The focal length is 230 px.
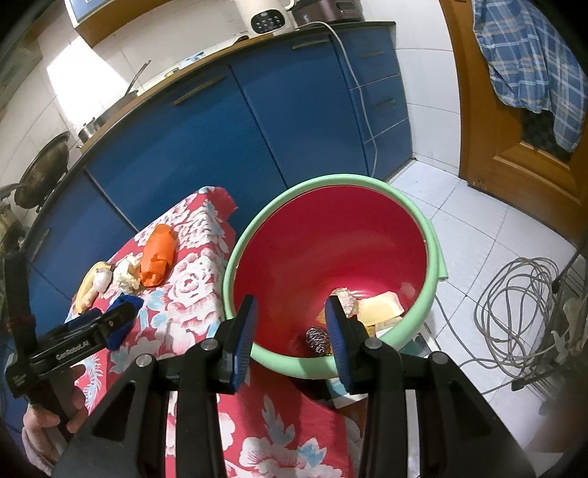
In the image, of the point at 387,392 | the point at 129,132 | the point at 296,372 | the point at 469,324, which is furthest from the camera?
the point at 469,324

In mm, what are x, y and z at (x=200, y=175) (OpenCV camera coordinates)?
(-255, -190, 574)

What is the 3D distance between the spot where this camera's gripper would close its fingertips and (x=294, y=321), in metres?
0.288

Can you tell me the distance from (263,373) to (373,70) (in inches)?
40.21

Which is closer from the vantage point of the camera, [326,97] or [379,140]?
[326,97]

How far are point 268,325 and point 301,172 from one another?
1.857 feet

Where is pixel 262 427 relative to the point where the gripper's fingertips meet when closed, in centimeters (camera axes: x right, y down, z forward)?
(-2.5, 11.1, 0.6)

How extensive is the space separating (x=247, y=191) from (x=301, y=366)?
1.969 ft

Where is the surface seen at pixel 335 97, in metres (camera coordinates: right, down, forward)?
(0.152, -0.510, 0.661)

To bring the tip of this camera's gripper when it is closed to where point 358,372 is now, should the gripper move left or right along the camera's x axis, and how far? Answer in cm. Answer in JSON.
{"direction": "right", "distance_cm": 2.2}

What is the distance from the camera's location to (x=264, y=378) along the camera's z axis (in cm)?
19.5

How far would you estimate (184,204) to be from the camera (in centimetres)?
41.8

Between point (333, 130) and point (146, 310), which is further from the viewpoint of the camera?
point (333, 130)

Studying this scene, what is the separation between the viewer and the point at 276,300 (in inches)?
14.29

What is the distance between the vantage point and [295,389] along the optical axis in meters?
0.226

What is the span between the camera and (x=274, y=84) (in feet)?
1.769

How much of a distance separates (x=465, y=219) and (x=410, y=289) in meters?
0.714

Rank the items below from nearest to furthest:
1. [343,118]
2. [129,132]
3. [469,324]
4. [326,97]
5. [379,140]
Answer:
[129,132]
[469,324]
[326,97]
[343,118]
[379,140]

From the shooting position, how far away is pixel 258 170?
2.170ft

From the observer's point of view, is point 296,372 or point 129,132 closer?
point 296,372

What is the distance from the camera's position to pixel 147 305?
25.6cm

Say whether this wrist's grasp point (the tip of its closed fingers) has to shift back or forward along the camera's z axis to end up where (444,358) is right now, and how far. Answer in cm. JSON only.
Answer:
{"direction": "back", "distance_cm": 6.8}

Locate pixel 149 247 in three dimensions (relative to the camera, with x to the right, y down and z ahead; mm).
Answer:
(-210, 5, 286)

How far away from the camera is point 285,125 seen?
0.629 meters

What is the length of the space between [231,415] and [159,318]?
0.514ft

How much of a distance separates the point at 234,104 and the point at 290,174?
0.981 ft

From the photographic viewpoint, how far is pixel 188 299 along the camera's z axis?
0.772 ft
